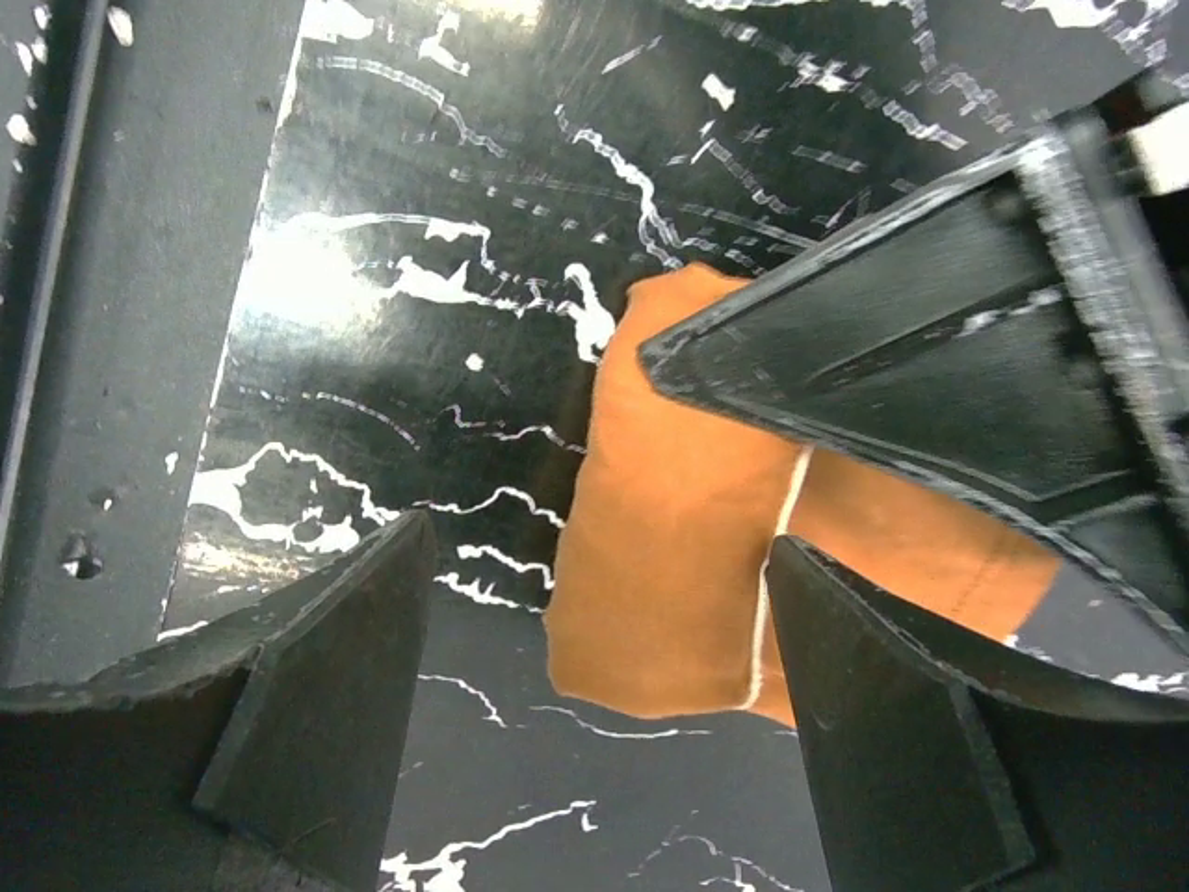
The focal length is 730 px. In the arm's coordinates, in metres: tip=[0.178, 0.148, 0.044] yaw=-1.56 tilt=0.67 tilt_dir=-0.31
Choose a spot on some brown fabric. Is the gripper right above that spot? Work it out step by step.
Brown fabric: pixel (682, 491)
Spot straight below the gripper: (586, 539)
Gap right in the image: about 0.018 m
Gap up in the image: about 0.011 m
Image right, in the arm's axes = (cos(yaw), sin(yaw)) = (cos(-1.56), sin(-1.56)) = (0.011, -1.000)
Image up, in the arm's axes = (-sin(yaw), cos(yaw)) = (1.000, 0.011)
Move = gap right * image right + gap up * image up = 0.018 * (0.011, -1.000) + 0.011 * (1.000, 0.011) = (0.011, -0.018) m
Goal = tip + move = (0.178, 0.148) + (0.011, -0.018) = (0.189, 0.130) m
Length of the move = sqrt(0.011^2 + (-0.018)^2) = 0.021 m
Lined up (within 0.02 m)? 0.021 >= 0.02, so no
